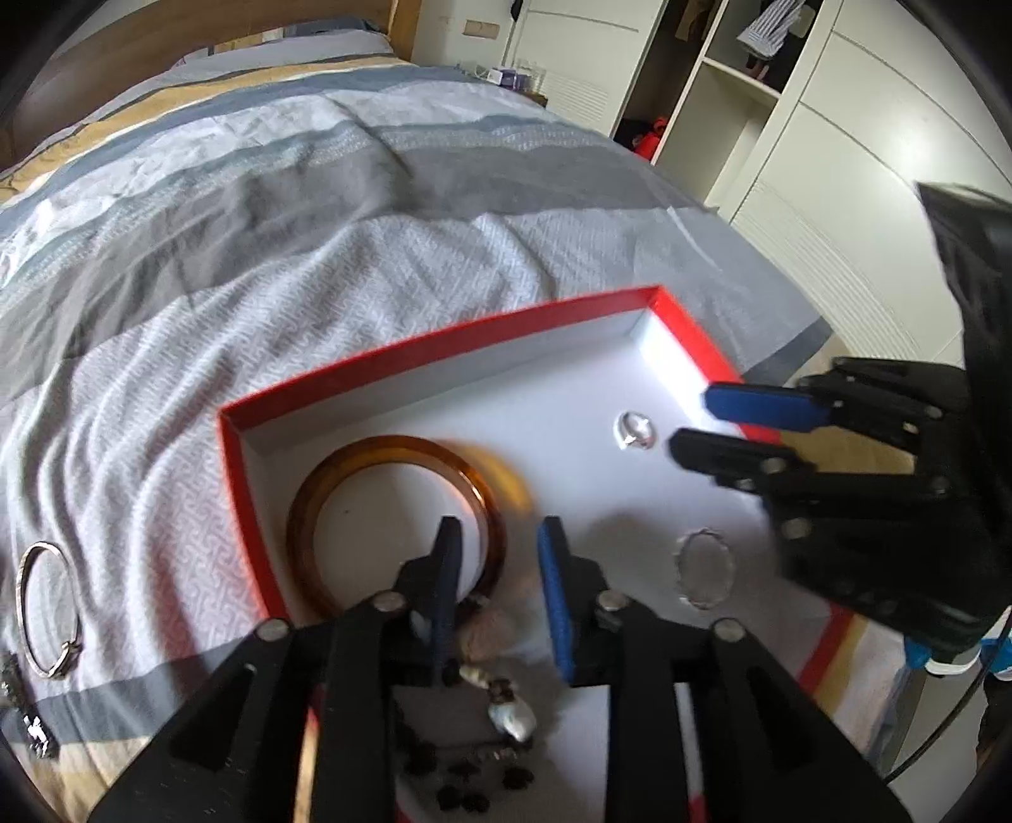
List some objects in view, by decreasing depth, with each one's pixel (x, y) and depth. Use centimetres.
1. silver ring: [631, 428]; 17.8 cm
2. red and white box: [568, 409]; 17.6 cm
3. silver ring: [722, 588]; 14.8 cm
4. brown bangle: [310, 497]; 12.2 cm

